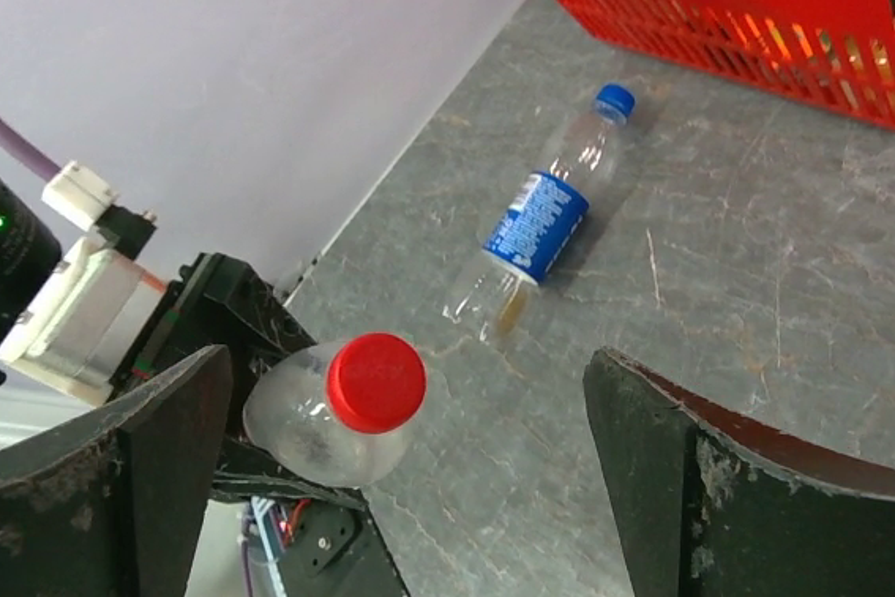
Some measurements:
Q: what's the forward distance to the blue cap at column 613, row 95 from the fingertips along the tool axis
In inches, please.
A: About 13.8 inches
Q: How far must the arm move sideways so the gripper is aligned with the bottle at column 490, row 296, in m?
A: 0.068 meters to the right
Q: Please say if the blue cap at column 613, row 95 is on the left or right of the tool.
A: Right
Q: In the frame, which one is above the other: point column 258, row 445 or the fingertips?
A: The fingertips
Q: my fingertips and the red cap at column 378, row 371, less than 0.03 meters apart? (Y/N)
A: N
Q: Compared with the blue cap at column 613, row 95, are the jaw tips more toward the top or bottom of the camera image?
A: Bottom
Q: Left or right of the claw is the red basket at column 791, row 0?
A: Right
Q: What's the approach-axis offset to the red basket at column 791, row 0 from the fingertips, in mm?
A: About 233 millimeters
